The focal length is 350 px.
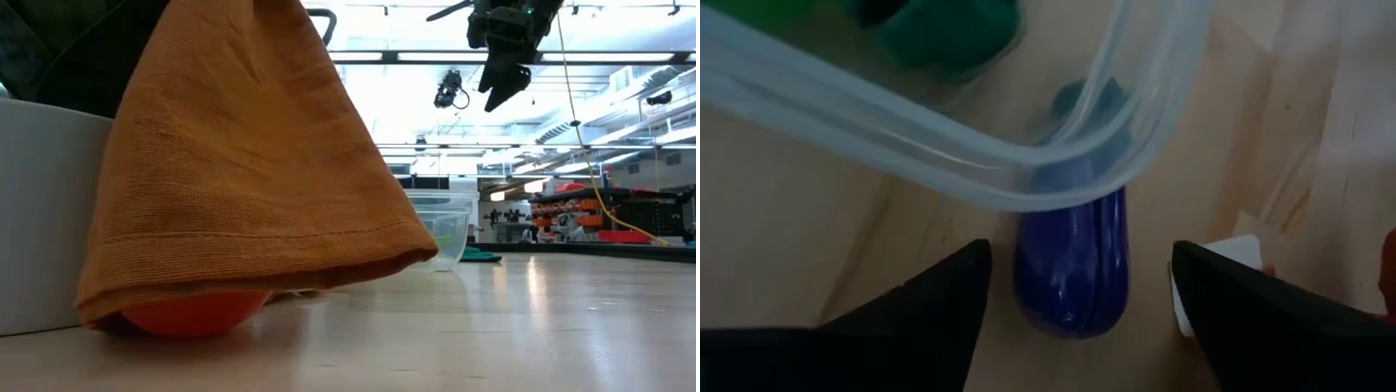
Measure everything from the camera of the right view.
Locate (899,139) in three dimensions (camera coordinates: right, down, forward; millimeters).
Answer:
(-42, -17, 98)

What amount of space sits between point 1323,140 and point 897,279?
0.685 ft

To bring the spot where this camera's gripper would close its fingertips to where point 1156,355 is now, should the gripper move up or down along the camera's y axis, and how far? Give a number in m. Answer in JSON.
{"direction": "down", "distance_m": 0.040}

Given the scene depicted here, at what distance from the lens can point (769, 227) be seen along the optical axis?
0.283ft

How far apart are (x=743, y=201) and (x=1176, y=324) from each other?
143 mm

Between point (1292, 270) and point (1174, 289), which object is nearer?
point (1174, 289)

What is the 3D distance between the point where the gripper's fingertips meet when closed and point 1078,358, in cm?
3.7

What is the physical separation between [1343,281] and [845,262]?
0.23m

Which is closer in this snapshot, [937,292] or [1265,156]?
[937,292]

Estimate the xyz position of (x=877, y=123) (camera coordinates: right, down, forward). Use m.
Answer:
(-0.048, -0.021, 0.096)

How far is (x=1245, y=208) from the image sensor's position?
15.6 cm

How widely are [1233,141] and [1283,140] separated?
35mm

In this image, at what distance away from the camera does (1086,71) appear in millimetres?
124

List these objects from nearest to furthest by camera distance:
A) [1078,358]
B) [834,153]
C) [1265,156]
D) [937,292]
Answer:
[937,292] < [834,153] < [1078,358] < [1265,156]

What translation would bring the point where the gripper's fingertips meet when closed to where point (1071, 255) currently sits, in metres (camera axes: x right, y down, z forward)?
(-0.004, -0.004, -0.016)

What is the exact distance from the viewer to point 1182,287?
0.10 meters

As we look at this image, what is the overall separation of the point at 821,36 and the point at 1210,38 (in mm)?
144

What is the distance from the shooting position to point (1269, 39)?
0.545 ft

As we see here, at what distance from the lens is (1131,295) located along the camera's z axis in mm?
129

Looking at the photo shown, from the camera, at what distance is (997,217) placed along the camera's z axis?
0.11 metres

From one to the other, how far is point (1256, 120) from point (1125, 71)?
0.248ft

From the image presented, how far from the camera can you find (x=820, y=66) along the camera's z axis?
91 mm

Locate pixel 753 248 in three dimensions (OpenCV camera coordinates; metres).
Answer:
(-0.072, 0.012, 0.085)

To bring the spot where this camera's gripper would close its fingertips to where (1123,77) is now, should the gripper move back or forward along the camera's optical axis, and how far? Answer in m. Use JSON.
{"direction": "forward", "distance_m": 0.019}

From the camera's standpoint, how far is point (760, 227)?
0.280ft

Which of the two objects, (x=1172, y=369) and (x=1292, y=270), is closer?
(x=1172, y=369)

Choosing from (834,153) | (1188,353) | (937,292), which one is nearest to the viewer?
(937,292)
